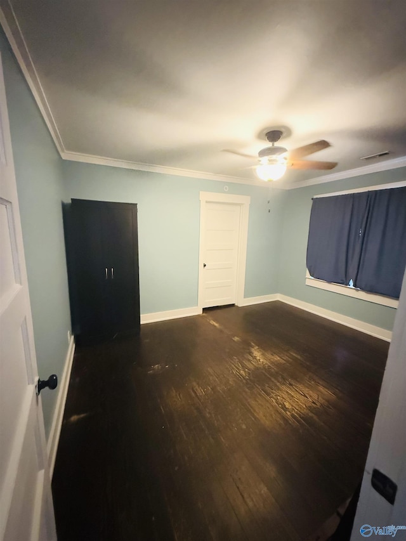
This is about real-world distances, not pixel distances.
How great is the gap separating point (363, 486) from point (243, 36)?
6.22 ft

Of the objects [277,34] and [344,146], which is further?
[344,146]

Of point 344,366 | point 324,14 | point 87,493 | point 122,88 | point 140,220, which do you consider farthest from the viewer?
point 140,220

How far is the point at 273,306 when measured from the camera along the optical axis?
14.9 feet

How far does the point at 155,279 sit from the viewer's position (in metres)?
3.58

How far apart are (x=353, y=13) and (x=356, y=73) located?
0.44m

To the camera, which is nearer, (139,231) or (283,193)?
(139,231)

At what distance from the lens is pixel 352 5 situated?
36.9 inches

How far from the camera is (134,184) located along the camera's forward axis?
3.22 m

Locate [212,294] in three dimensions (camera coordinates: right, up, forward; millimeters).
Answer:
(195, -479, 4270)

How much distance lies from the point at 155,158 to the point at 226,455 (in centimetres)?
327

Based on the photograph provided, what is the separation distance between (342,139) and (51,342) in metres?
3.33

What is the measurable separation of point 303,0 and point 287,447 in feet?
8.33

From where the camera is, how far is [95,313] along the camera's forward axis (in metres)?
2.86

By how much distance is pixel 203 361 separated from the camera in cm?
259

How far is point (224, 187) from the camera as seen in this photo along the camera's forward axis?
12.8ft

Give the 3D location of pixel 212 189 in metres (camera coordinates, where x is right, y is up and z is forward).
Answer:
(0.17, 1.44, 3.80)

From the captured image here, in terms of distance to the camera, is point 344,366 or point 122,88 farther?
point 344,366

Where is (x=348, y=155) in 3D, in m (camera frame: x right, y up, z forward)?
(1.85, 1.46, 2.73)

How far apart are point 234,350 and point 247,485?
1543mm

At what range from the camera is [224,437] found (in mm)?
1632

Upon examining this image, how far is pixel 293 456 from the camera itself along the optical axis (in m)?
1.51

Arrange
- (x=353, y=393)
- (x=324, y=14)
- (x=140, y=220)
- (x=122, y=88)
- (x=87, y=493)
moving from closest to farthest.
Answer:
(x=324, y=14)
(x=87, y=493)
(x=122, y=88)
(x=353, y=393)
(x=140, y=220)
